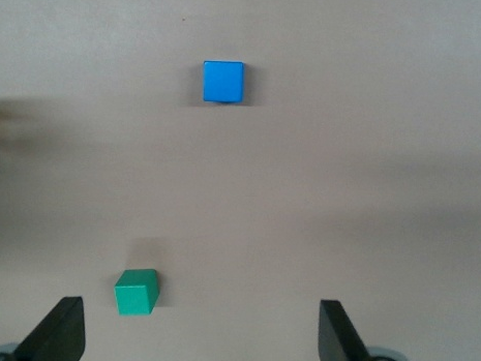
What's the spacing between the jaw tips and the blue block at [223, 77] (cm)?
38 cm.
